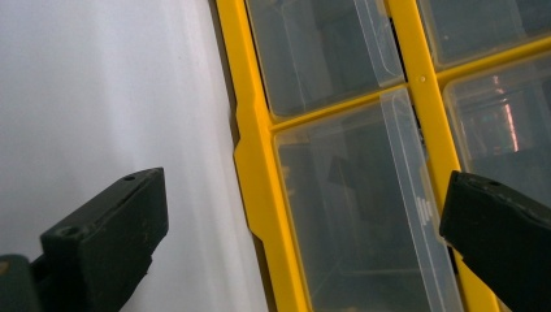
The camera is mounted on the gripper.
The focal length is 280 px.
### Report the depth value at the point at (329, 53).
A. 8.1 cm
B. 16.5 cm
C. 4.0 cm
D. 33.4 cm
B. 16.5 cm

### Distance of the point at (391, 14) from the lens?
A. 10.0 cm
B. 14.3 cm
B. 14.3 cm

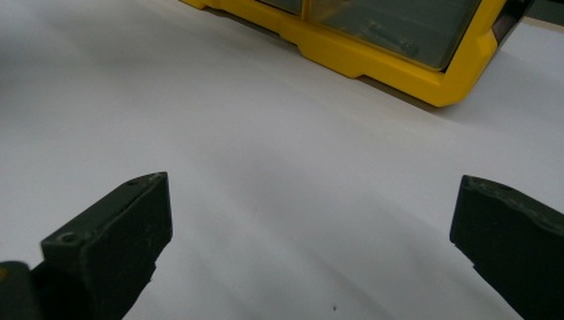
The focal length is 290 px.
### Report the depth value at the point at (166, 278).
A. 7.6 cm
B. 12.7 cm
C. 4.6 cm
B. 12.7 cm

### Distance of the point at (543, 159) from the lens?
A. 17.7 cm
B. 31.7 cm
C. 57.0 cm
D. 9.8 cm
A. 17.7 cm

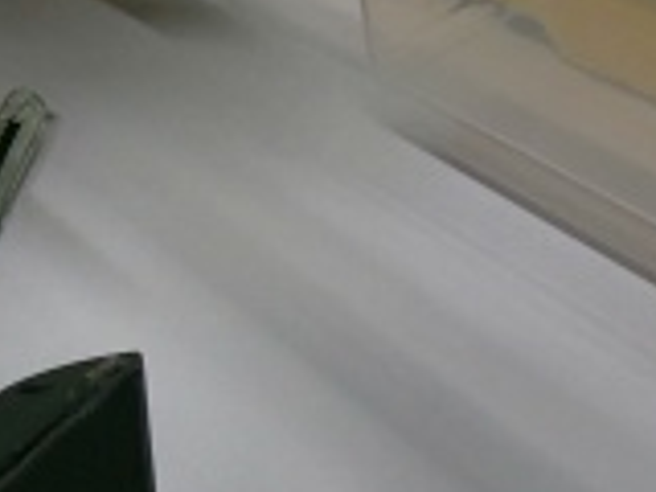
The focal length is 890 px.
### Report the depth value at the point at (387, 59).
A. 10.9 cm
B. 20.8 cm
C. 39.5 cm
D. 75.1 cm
B. 20.8 cm

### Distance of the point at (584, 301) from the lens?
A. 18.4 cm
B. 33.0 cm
A. 18.4 cm

